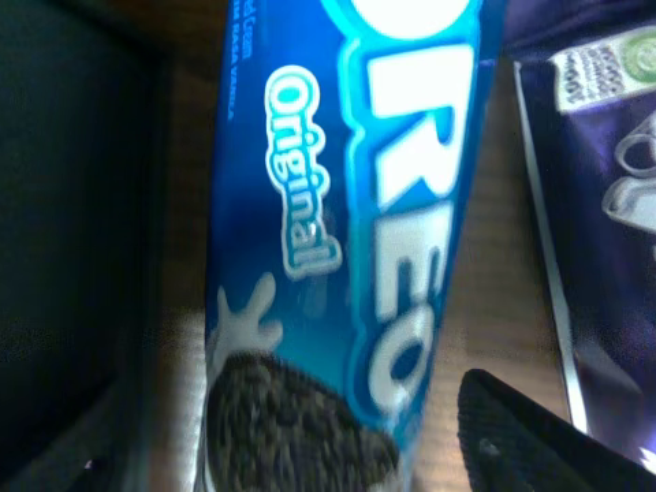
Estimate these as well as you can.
- I need the actual distance from the surface at column 220, row 217 to the surface at column 256, row 406, not the on-screen one. Answer in meters. Reply in plain English.
- Around 0.031 m.
- Give the depth of the surface at column 220, row 217 relative to the camera. Answer in meters. Reply in plain English.
- Somewhere near 0.071 m.
- whats closer to the camera the surface at column 256, row 406 or the surface at column 149, row 253
Reply in plain English.
- The nearer one is the surface at column 256, row 406.
- between the surface at column 483, row 179 and the surface at column 336, row 275 which is further from camera
Reply in plain English.
- I think the surface at column 483, row 179.
- Please tell me the depth of the surface at column 202, row 30 as seen from the camera. Answer in meters. Reply in plain English.
- Looks like 0.100 m.
- How far back from the lens is the surface at column 494, row 302 in meters? Reply in plain English.
- Roughly 0.108 m from the viewpoint.
- How far is the surface at column 494, row 302 from the surface at column 336, row 275 in meters? Reply in plain English.
- Roughly 0.056 m.
